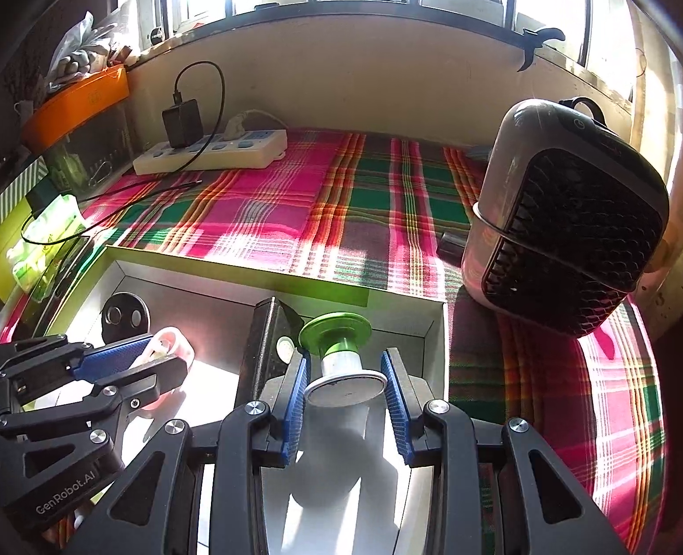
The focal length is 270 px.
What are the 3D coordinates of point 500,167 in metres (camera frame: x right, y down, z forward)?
(0.077, -0.054, 0.107)

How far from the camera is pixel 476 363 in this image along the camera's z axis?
13.7 cm

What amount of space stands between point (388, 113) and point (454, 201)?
195 mm

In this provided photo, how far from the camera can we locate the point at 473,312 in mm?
160

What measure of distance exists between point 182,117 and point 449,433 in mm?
421

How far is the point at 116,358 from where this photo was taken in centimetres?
10.4

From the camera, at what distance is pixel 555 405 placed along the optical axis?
4.48 inches

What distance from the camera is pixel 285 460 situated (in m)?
0.065

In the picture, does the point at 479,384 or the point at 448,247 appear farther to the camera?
the point at 448,247

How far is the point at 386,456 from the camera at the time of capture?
105mm

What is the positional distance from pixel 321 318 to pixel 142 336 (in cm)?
10.9

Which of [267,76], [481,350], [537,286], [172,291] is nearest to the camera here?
[537,286]

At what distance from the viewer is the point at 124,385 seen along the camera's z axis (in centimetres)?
8.5

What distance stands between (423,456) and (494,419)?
83mm

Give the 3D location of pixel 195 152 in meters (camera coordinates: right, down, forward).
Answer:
(-0.191, -0.167, 0.292)

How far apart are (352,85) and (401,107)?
0.080 metres

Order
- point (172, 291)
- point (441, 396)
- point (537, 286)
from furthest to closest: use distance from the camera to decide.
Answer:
point (172, 291) → point (537, 286) → point (441, 396)

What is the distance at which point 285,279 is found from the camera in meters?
0.135

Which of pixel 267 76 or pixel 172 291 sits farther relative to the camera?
pixel 267 76

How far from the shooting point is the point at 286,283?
5.38 inches

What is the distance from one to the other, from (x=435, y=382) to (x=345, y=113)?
0.388 m

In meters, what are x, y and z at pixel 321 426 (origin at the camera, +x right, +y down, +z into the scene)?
(-0.010, 0.071, 0.115)
